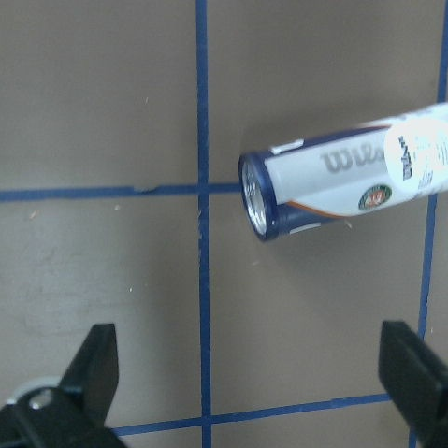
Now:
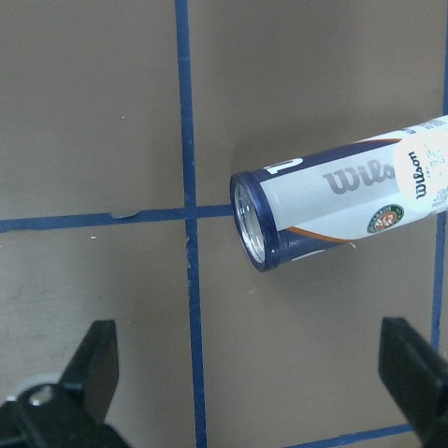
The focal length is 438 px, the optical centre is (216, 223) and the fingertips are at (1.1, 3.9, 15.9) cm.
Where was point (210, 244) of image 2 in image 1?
[220, 218]
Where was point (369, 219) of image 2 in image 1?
[360, 197]
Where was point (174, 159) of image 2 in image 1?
[190, 139]
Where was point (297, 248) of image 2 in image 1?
[295, 221]
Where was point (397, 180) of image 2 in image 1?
[386, 163]
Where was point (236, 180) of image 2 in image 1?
[244, 159]
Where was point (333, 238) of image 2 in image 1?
[327, 213]
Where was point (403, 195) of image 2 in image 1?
[391, 176]
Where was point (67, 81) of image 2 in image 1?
[98, 67]
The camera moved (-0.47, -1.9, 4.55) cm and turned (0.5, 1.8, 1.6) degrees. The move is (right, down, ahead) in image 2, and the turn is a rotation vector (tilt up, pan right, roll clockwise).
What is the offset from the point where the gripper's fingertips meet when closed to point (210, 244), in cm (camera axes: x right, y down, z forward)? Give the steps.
Same point in image 1: (220, 218)
Lens distortion: small
Corrected for the turn = (220, 218) rotated by (-0.5, -1.8, -1.6) degrees = (206, 222)
Parallax in y = 222 - 244 = -22 px
Pixels from centre = 222 - 223 = -1 px
Depth = (focal length * move down - pixels from centre * move ahead) / parallax = (438 * (-1.9) - (-1) * 4.55) / (-22) = (-832.2 - (-4.55)) / (-22) = -827.65 / (-22) = 37.6 cm
Right of the camera = (x - centre x) * depth / focal length = (210 - 216) * 37.6 / 438 = -0.5 cm
Down from the camera = (y - centre y) * depth / focal length = (244 - 223) * 37.6 / 438 = 1.8 cm
Offset = (right, down, depth) - fingertips = (-0.5, 1.8, 37.6) - (1.1, 3.9, 15.9) = (-1.6, -2.1, 21.7) cm
Would closing now pinch that exact spot? no
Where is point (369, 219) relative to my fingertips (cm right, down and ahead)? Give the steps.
Same point in image 1: (360, 197)
Lens distortion: small
Corrected for the turn = (360, 197) rotated by (-0.5, -1.8, -1.6) degrees = (344, 197)
Parallax in x = 344 - 369 = -25 px
Pixels from centre = 344 - 216 = 128 px
Depth = (focal length * move right - pixels from centre * move ahead) / parallax = (438 * (-0.47) - 128 * 4.55) / (-25) = (-205.86 - 582.4) / (-25) = -788.26 / (-25) = 31.5 cm
Right of the camera = (x - centre x) * depth / focal length = (369 - 216) * 31.5 / 438 = 11.0 cm
Down from the camera = (y - centre y) * depth / focal length = (219 - 223) * 31.5 / 438 = -0.3 cm
Offset = (right, down, depth) - fingertips = (11.0, -0.3, 31.5) - (1.1, 3.9, 15.9) = (9.9, -4.2, 15.6) cm
Would closing now pinch that exact spot? no
